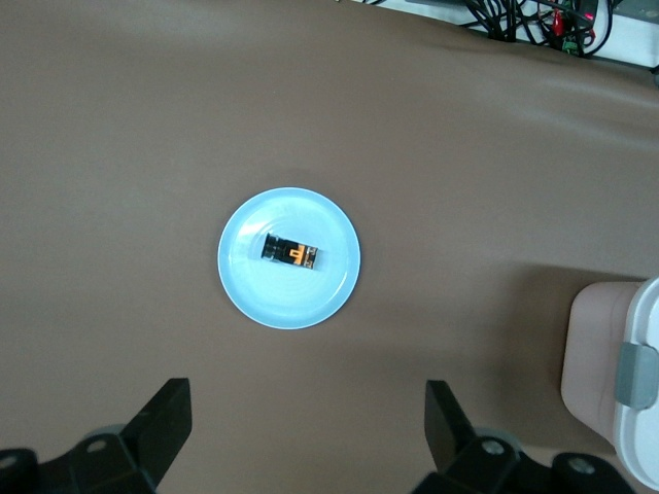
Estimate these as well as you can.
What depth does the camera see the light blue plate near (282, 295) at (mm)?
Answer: It's about 536 mm away.
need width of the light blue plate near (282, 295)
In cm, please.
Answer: Maybe 18.6 cm.
